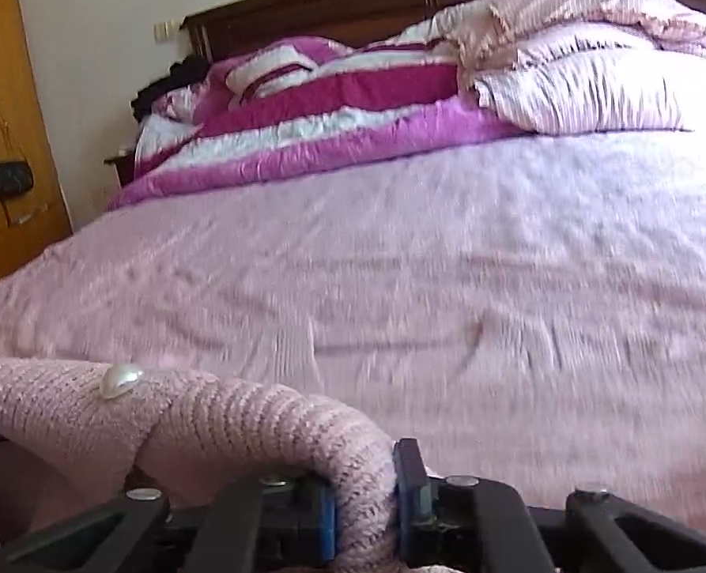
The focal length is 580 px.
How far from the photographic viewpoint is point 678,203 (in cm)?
67.7

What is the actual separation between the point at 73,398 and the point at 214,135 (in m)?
1.802

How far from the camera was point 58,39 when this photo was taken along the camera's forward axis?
7.662 feet

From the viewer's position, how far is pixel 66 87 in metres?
2.428

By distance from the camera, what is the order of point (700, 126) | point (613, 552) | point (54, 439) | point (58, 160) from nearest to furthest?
point (613, 552) < point (54, 439) < point (700, 126) < point (58, 160)

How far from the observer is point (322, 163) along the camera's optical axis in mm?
1275

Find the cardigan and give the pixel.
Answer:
(650, 390)

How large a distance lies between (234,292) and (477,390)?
356mm

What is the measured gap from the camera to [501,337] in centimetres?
40.6

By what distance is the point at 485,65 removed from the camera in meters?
1.336

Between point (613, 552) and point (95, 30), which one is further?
point (95, 30)

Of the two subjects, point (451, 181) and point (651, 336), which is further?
point (451, 181)

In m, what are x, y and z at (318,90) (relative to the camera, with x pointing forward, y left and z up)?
(1.713, 0.106, 0.590)

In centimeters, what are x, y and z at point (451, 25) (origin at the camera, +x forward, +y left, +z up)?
(176.1, -31.0, 84.4)

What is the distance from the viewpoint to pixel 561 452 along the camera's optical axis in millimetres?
284

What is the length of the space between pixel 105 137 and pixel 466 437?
2.595 m

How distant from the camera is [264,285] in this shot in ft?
2.082

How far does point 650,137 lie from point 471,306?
0.866 m
